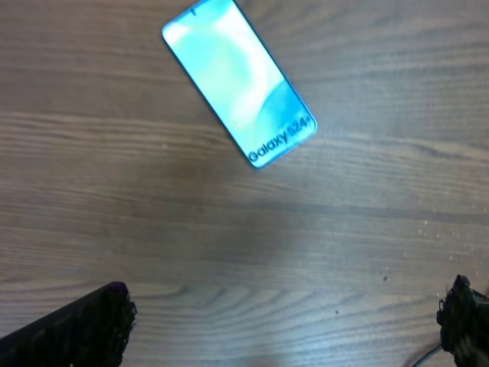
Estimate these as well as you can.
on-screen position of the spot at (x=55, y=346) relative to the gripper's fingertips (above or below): Below.
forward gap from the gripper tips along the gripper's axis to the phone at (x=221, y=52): 25.7 cm.
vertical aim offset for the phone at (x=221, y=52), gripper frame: Up by 4.7 cm.
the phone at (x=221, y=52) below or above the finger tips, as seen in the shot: Above.
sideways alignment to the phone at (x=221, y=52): Left by 6.7 cm.
